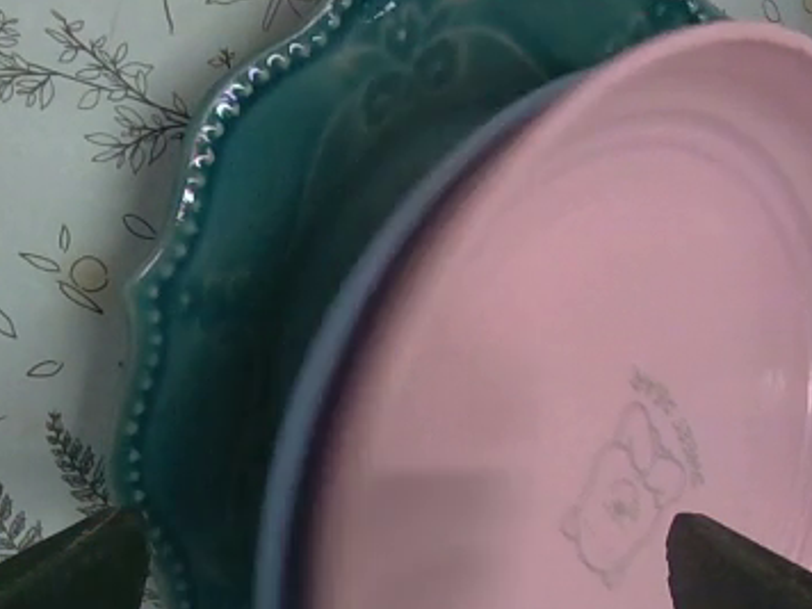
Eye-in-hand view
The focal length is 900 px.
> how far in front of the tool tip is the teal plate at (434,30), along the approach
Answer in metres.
0.097 m
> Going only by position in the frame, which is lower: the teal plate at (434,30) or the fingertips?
the fingertips
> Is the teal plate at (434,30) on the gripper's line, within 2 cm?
no
